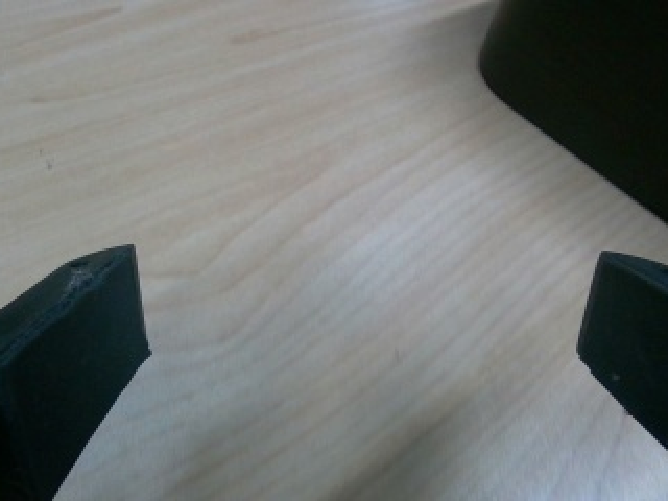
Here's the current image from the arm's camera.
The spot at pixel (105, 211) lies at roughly 15.3 centimeters from the camera.
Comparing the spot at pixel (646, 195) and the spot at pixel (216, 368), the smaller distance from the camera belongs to the spot at pixel (216, 368).
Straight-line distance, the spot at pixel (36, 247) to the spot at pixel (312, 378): 9.9 centimeters.
